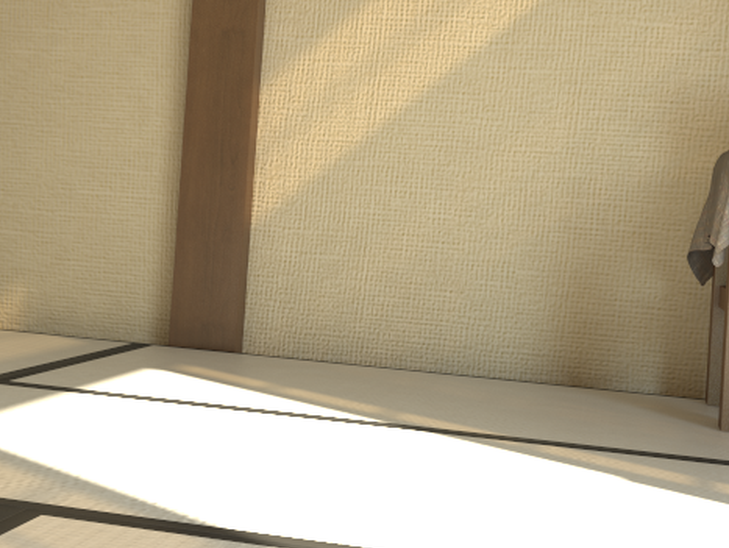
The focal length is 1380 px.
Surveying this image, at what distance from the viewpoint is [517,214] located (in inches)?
144

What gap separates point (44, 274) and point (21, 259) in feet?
0.27

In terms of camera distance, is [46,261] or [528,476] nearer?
[528,476]

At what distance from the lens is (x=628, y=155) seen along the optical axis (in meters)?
3.61

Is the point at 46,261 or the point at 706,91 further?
the point at 46,261

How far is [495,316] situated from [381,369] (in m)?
0.34

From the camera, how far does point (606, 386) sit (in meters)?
3.65

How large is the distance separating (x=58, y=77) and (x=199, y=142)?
50 cm

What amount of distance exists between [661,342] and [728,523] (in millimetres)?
1629

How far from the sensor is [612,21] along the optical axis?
3611 millimetres

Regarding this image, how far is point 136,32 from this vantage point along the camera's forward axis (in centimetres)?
384

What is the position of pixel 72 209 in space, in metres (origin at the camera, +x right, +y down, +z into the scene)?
(-0.83, -0.18, 3.89)

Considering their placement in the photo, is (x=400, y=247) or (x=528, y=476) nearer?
(x=528, y=476)

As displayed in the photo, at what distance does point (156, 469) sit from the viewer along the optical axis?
2.04m

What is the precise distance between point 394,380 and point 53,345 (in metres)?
0.88

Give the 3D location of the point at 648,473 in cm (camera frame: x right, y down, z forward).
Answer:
(46, 32, 237)

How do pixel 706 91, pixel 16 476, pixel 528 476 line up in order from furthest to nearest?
pixel 706 91
pixel 528 476
pixel 16 476

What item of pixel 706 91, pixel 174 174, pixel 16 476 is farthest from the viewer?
pixel 174 174

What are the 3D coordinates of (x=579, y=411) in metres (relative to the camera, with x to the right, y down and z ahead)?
(0.46, 0.29, 3.09)

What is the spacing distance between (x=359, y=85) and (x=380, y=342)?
693mm

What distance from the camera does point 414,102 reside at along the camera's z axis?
146 inches

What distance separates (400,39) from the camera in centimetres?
371

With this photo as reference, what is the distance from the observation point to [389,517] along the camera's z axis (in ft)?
6.09
